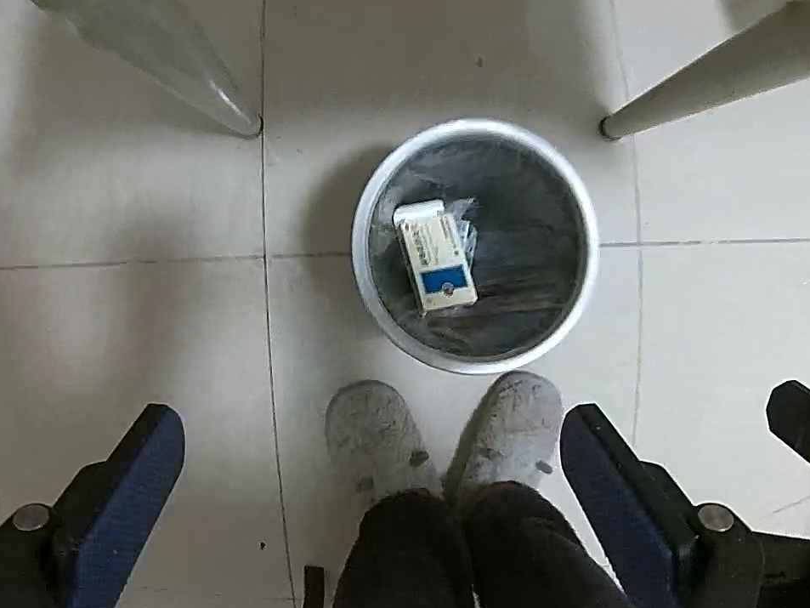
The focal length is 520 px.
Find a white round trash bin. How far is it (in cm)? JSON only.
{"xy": [523, 210], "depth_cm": 60.9}
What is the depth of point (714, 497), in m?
0.80
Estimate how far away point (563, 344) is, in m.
0.78
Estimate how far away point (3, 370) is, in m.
0.75
